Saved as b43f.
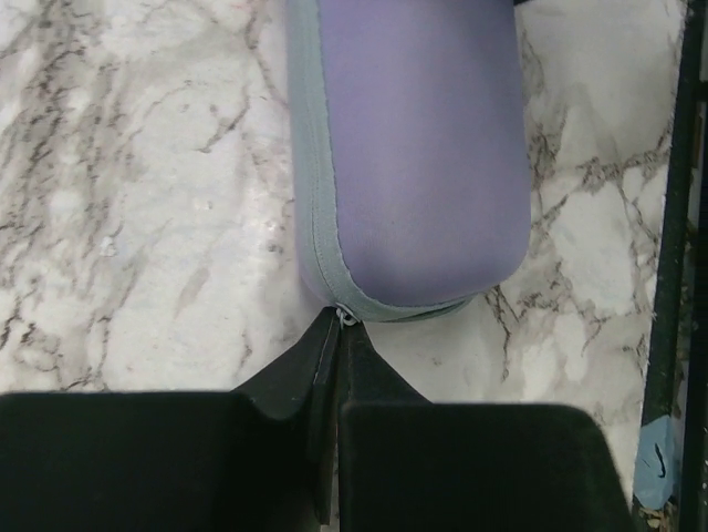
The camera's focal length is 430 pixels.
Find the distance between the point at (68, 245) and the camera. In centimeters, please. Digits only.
15.2

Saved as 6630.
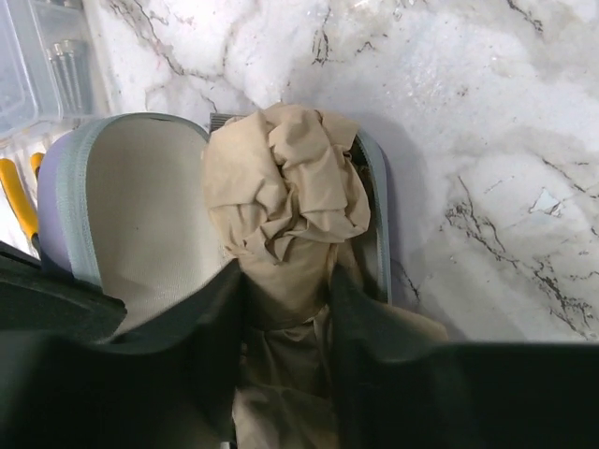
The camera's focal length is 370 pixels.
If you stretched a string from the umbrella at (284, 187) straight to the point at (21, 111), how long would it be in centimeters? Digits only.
20.2

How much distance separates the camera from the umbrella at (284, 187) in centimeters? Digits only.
11.6

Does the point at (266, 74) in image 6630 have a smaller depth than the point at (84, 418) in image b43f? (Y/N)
N

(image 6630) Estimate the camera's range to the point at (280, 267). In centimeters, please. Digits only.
12.5

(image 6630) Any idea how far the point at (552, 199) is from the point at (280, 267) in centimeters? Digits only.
9.7

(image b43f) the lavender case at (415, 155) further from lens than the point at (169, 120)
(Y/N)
N

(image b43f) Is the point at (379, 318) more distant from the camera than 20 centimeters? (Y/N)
N

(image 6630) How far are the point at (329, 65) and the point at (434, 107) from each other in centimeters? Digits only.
4.8

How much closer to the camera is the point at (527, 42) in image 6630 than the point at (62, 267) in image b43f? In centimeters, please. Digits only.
3.1

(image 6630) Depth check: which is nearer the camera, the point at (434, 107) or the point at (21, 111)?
point at (434, 107)

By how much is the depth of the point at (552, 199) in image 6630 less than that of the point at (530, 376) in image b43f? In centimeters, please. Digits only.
4.3

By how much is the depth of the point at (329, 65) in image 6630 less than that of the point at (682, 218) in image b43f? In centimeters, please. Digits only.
4.2

